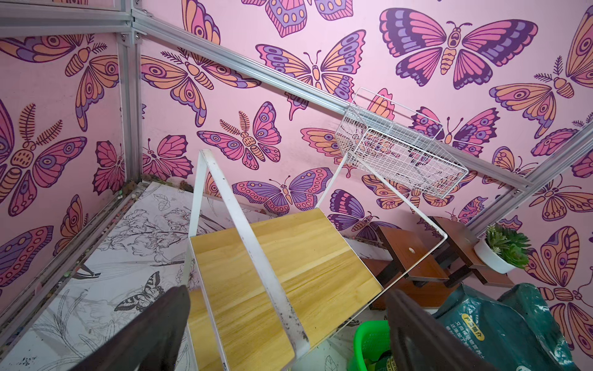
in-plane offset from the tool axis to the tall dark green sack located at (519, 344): 28.0cm to the right / 18.8cm down
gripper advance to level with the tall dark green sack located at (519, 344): 7.8cm
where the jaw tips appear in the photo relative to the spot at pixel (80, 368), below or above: above
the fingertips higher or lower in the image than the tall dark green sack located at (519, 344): higher
